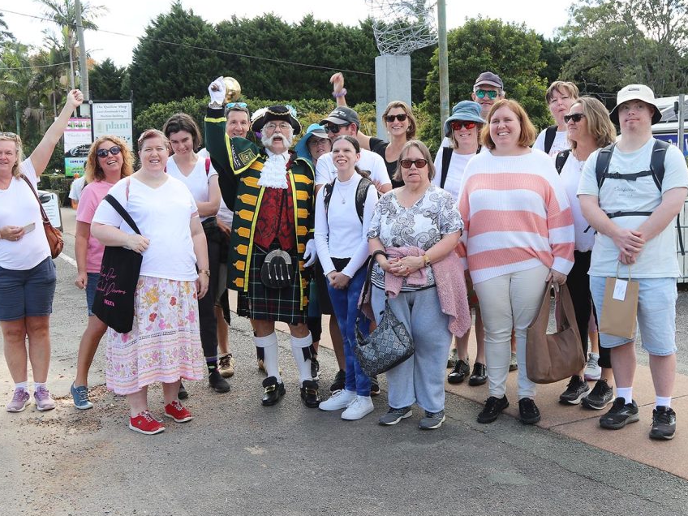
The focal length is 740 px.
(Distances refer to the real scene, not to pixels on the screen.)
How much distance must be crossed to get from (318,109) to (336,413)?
89.2 ft

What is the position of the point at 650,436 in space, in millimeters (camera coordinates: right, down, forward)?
(1813, 1055, 4404)

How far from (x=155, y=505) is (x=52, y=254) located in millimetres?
2467

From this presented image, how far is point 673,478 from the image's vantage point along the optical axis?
12.7 ft

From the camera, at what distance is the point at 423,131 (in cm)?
2504

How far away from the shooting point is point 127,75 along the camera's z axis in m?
38.3

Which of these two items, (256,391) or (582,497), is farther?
(256,391)

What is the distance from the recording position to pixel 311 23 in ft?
135

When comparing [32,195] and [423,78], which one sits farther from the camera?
[423,78]

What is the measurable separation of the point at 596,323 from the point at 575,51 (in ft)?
144

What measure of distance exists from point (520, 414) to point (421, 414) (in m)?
0.67

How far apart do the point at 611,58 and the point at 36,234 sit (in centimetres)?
4721

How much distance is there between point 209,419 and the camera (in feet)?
16.6

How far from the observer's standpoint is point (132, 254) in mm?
4643

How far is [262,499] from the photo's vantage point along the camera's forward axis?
3.75 metres

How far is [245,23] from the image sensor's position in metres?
40.3

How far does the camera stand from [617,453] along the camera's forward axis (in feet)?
13.9

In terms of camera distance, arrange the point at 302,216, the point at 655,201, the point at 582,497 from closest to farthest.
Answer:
the point at 582,497, the point at 655,201, the point at 302,216

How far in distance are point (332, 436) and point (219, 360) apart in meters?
1.74

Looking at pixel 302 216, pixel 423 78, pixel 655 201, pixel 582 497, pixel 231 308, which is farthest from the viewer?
pixel 423 78

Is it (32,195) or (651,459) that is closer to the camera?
(651,459)

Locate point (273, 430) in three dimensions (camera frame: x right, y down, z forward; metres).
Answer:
(-0.46, 1.13, 4.81)

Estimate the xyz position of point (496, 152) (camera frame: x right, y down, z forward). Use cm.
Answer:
(99, -69, 481)
